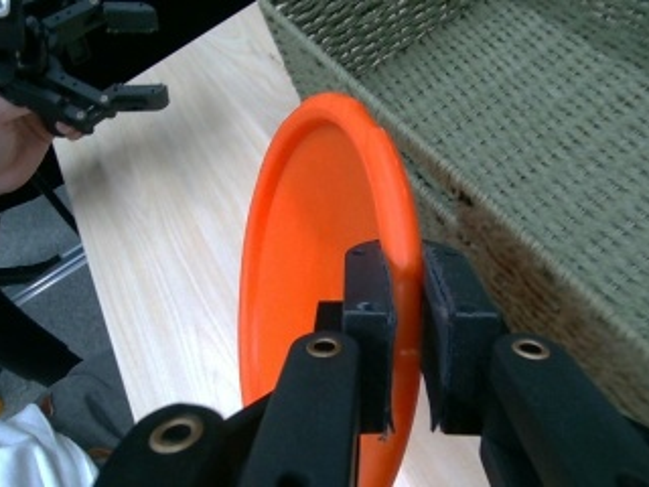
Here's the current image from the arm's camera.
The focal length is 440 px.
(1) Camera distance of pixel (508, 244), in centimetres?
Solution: About 19.2 centimetres from the camera.
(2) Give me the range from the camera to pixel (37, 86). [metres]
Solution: Depth: 0.355 metres.
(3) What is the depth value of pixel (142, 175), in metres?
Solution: Around 0.468 metres.
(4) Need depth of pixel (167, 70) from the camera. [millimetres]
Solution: 552 millimetres or so.
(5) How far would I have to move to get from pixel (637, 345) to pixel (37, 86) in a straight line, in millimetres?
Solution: That's roughly 421 millimetres.
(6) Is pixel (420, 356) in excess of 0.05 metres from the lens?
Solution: yes
